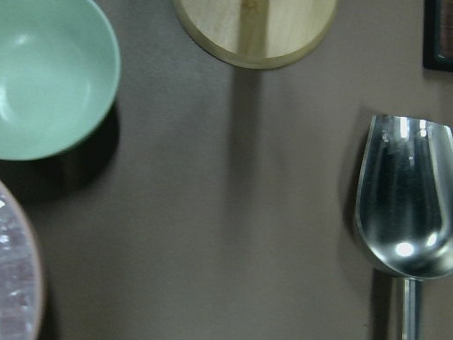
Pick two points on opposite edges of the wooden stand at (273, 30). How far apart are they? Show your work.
Real size ~ 12.4 cm
Endpoints: (186, 30), (326, 30)
Size in pixels = 326 - 186 = 140 px
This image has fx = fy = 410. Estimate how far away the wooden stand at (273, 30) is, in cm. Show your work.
Depth = focal length * real size / size in pixels = 410 * 12.4 / 140 = 36.3 cm
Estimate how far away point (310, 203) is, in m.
0.358
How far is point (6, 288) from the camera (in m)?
0.274
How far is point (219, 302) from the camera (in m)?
0.340
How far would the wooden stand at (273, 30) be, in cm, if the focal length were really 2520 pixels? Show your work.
Depth = focal length * real size / size in pixels = 2520 * 12.4 / 140 = 223.2 cm
